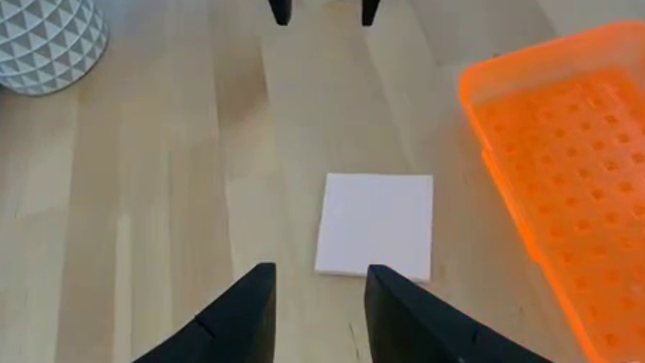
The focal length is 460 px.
### Find the distance between the orange lid seen at (591, 187) and the camera. Answer in a sentence.
From the lens, the orange lid seen at (591, 187) is about 31.7 centimetres away.

### How far is the potted green plant seen at (19, 16) from me, looking through this camera? Answer in a sentence.
The range from the camera to the potted green plant seen at (19, 16) is 38.0 centimetres.

### Does the camera see the spot at (491, 125) from a shorter distance than the spot at (588, 283)? Reply YES or NO.
NO

### How far does the spot at (509, 180) sit from the potted green plant seen at (19, 16)? Reply in plain English.
Straight-line distance, the potted green plant seen at (19, 16) to the spot at (509, 180): 41.5 centimetres.

